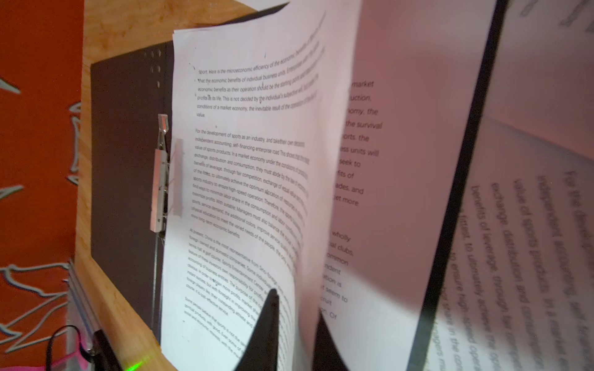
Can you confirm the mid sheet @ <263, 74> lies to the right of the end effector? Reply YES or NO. NO
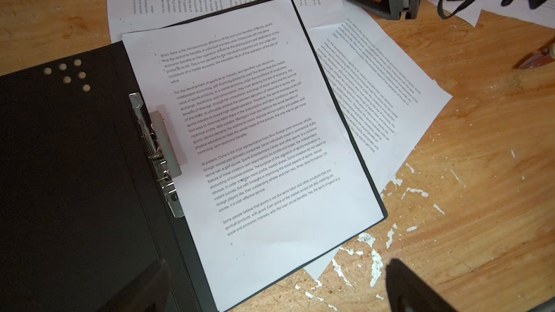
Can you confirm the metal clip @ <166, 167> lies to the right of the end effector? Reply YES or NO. NO
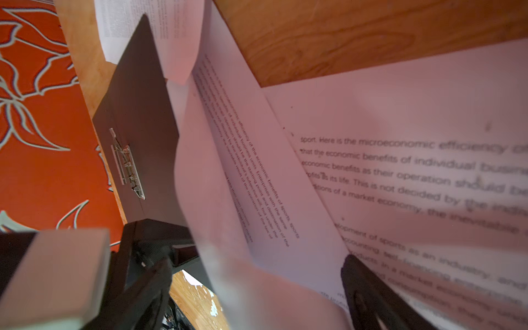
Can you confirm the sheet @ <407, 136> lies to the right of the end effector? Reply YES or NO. YES
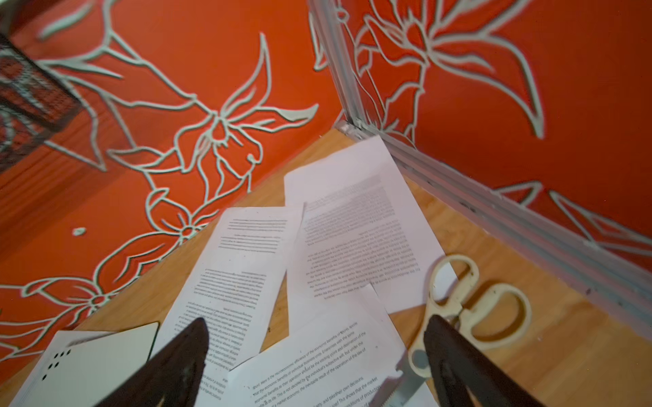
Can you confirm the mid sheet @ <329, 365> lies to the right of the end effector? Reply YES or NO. YES
